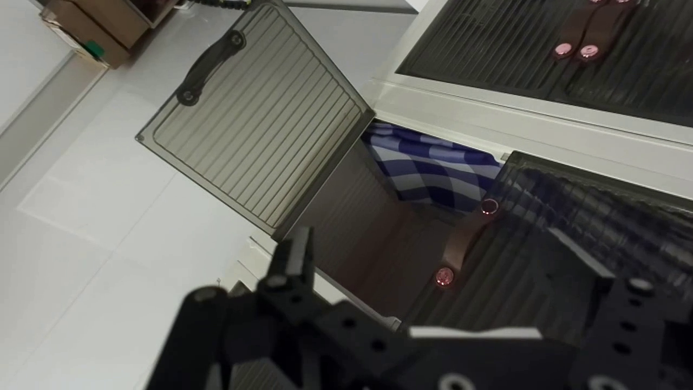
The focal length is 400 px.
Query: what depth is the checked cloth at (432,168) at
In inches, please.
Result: Roughly 21.2 in.
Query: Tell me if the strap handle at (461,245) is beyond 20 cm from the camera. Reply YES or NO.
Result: YES.
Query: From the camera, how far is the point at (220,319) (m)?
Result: 0.098 m, roughly.
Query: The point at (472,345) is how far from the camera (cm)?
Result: 9.4 cm or so.
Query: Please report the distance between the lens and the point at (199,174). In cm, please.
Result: It's about 41.3 cm away.
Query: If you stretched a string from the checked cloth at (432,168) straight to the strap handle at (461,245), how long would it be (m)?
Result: Roughly 0.209 m.
